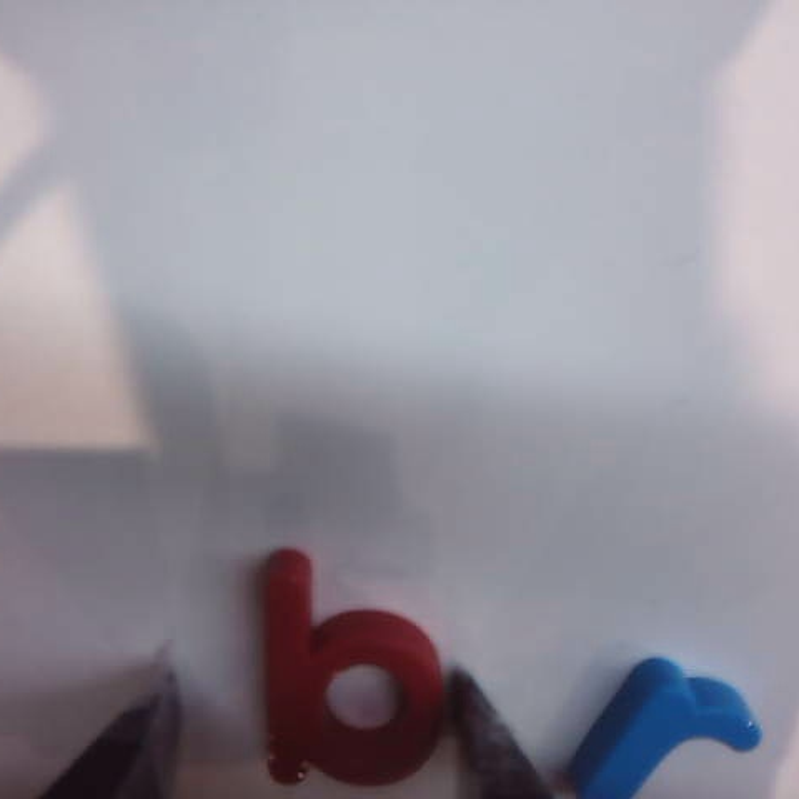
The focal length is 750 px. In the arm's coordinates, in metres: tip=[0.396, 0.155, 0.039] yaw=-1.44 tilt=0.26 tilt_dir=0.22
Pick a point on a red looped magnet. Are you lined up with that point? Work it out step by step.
Red looped magnet: at (303, 656)
Going straight down, the gripper lands at: (316, 683)
Gap right in the picture ≈ -0.001 m
Gap up in the picture ≈ 0.004 m
Picture right, in the arm's axes = (cos(yaw), sin(yaw)) = (cos(-1.44), sin(-1.44)) = (0.130, -0.991)
Picture up, in the arm's axes = (-sin(yaw), cos(yaw)) = (0.991, 0.130)
Move = gap right × picture right + gap up × picture up = -0.001 × (0.130, -0.991) + 0.004 × (0.991, 0.130) = (0.004, 0.002) m
Goal = tip + move = (0.396, 0.155) + (0.004, 0.002) = (0.400, 0.157) m
Distance to move = √(0.004² + 0.002²) = 0.004 m
Lined up (within 0.02 m)? 0.004 < 0.02, so yes
